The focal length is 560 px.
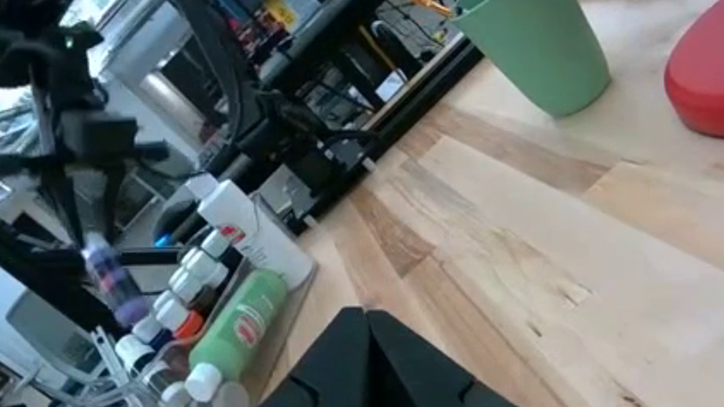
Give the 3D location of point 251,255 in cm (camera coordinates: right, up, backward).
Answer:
(-12.1, -5.6, -60.2)

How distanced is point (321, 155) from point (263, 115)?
98mm

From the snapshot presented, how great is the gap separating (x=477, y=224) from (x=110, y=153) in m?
0.342

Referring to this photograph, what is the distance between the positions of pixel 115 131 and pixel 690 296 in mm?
463

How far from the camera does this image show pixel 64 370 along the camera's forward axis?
9.667 ft

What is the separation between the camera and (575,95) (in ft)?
1.529

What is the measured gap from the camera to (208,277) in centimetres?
58.9

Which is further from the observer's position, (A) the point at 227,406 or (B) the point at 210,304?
(B) the point at 210,304

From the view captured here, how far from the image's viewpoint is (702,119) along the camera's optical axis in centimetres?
34.4

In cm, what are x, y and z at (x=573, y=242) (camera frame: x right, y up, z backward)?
(13.2, -2.5, -36.3)

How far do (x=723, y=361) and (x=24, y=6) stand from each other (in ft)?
1.900

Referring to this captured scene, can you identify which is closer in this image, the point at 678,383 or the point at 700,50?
the point at 678,383

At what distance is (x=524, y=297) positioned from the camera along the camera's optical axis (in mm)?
356

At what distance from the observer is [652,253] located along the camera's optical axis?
0.313 m

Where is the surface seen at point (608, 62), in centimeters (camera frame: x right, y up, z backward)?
(20.8, 11.9, -50.1)

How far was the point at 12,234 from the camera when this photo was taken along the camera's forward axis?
2.319ft

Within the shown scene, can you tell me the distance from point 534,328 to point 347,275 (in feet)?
0.832

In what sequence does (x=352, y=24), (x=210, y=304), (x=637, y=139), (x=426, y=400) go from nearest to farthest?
(x=426, y=400)
(x=637, y=139)
(x=210, y=304)
(x=352, y=24)

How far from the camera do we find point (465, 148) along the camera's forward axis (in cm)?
58.0

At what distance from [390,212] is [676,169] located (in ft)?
0.976

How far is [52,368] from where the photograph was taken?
3071 millimetres

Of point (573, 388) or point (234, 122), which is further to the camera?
point (234, 122)

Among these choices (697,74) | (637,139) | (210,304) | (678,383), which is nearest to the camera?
(678,383)
